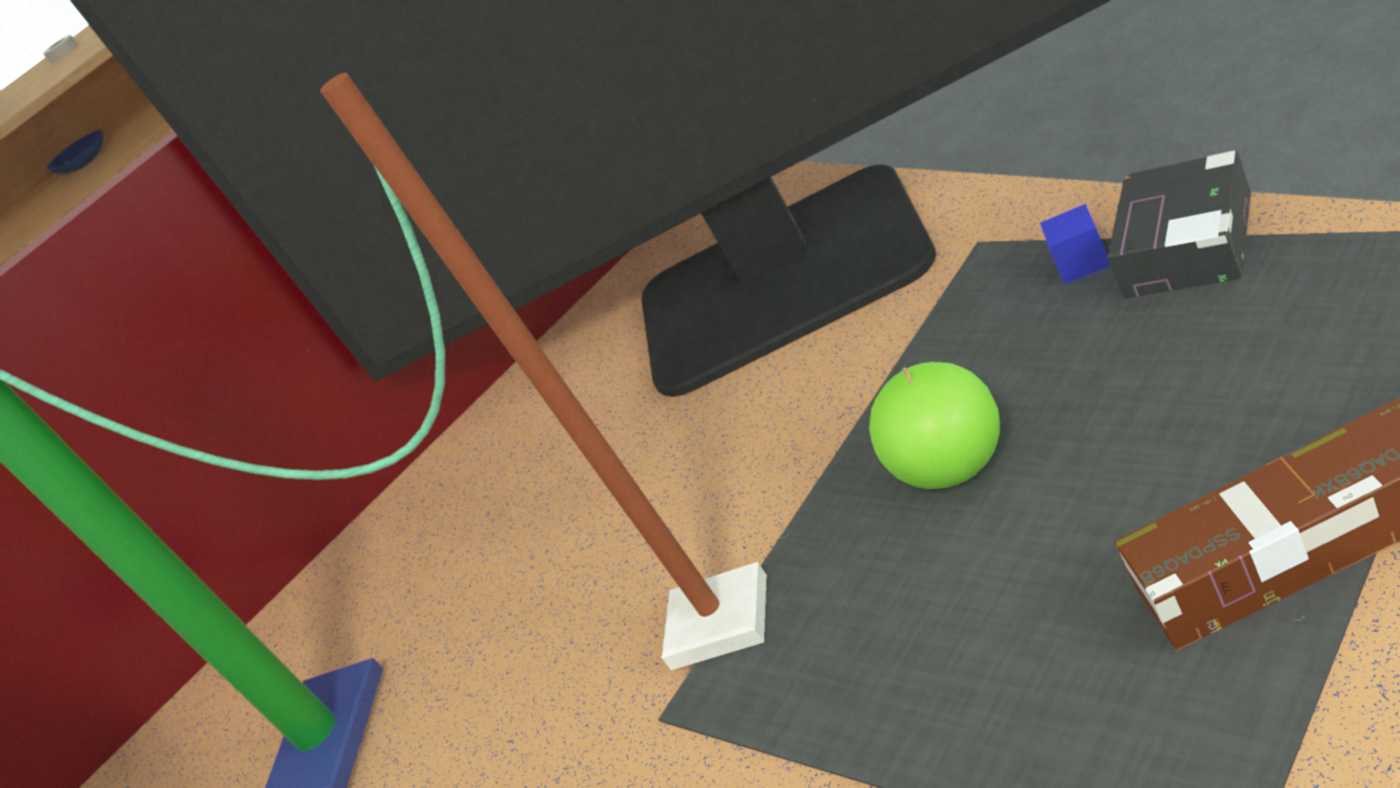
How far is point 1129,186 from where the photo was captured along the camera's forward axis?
883 millimetres

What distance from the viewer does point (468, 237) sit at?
1018 millimetres

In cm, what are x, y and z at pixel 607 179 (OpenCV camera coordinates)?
(-6.4, -14.9, 100.5)

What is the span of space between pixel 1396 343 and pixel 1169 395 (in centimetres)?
11.4

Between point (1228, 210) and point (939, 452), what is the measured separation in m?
0.225

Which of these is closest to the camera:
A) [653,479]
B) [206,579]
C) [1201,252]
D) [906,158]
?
[1201,252]

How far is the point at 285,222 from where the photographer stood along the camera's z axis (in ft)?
3.273

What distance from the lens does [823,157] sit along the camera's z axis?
8.505ft

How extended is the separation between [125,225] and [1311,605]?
0.761 meters

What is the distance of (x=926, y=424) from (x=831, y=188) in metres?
0.389

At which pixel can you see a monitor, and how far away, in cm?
(568, 149), 99.0 cm

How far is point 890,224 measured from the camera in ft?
3.396

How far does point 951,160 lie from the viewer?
2369 millimetres

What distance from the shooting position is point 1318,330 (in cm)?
76.4

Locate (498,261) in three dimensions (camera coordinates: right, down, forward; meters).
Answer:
(-0.144, -0.095, 1.031)

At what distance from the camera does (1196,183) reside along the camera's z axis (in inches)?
33.59

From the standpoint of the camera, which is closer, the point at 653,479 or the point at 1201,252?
the point at 1201,252

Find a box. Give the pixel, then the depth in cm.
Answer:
[1181,226], 83.0 cm

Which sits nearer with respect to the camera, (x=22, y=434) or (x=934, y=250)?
(x=22, y=434)
